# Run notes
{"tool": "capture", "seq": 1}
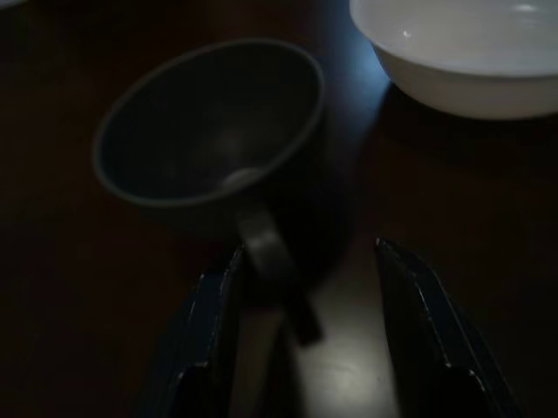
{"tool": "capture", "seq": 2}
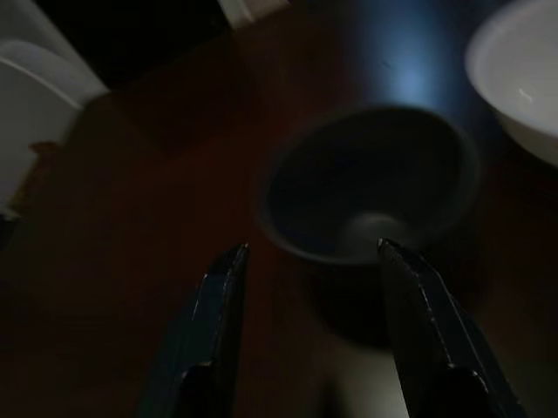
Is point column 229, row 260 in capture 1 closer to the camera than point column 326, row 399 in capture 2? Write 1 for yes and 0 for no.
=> 1
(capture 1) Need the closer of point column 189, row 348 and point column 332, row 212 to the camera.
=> point column 189, row 348
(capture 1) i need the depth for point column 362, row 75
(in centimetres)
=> 24.8
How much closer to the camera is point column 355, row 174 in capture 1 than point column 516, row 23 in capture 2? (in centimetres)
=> 3.4
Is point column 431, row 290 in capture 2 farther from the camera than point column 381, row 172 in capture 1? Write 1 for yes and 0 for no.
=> 0
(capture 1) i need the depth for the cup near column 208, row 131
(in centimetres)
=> 20.0
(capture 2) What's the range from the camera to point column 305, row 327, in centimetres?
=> 19.2
